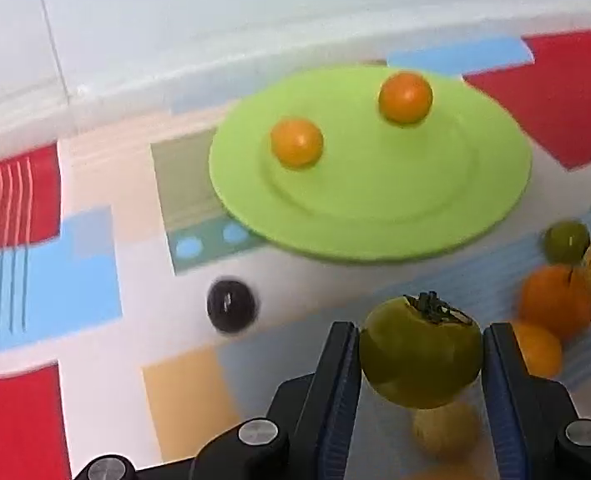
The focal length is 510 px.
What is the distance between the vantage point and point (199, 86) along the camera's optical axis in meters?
0.400

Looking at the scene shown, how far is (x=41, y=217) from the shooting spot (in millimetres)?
343

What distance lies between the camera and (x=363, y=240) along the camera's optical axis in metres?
0.281

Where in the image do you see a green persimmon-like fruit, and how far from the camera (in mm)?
[421,339], 106 mm

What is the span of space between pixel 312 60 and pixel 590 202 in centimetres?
25.2

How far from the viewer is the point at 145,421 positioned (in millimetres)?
231

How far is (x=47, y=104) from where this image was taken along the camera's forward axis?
37.5 centimetres

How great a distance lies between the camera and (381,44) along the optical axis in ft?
1.387

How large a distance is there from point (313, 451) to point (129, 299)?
228 millimetres

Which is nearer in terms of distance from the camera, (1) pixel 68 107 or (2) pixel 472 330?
(2) pixel 472 330

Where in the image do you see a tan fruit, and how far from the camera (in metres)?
(443, 429), 0.192 metres

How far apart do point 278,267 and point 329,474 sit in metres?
0.213

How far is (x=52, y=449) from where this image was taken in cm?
22.1

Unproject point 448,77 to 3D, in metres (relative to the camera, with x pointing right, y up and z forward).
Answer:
(0.133, 0.145, 0.425)

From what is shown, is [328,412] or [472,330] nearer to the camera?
[328,412]

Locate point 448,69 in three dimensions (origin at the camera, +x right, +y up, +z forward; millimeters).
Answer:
(134, 154, 429)

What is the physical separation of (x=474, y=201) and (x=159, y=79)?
0.259 m

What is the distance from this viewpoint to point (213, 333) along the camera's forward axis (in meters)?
0.265

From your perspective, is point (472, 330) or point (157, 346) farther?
point (157, 346)
